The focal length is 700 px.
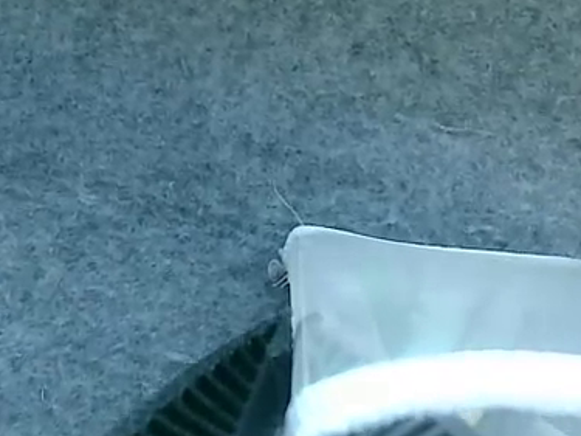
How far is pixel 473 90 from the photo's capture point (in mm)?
242

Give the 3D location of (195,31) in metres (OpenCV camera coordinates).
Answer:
(-0.032, -0.063, 0.238)

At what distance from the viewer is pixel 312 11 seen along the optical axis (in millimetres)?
240

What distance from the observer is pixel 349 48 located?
0.788 feet

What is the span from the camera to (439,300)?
224 millimetres

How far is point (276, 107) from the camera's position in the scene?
0.238 meters

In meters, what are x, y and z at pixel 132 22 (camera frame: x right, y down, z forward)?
(-0.053, -0.065, 0.238)

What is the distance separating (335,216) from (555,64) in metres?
0.094

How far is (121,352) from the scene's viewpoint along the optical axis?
23.3 cm

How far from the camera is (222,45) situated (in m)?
0.238

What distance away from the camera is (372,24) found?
0.790 ft

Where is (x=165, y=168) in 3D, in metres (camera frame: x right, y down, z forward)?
(-0.042, -0.017, 0.236)

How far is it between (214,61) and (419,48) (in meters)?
0.070

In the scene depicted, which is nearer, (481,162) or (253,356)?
(253,356)

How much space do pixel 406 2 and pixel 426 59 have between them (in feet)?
0.069

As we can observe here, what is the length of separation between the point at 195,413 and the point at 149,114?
154mm

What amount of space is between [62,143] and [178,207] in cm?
4.3

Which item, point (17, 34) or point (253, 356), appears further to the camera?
point (17, 34)

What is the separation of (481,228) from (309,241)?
60mm

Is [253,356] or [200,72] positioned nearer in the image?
[253,356]

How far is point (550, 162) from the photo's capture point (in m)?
0.242
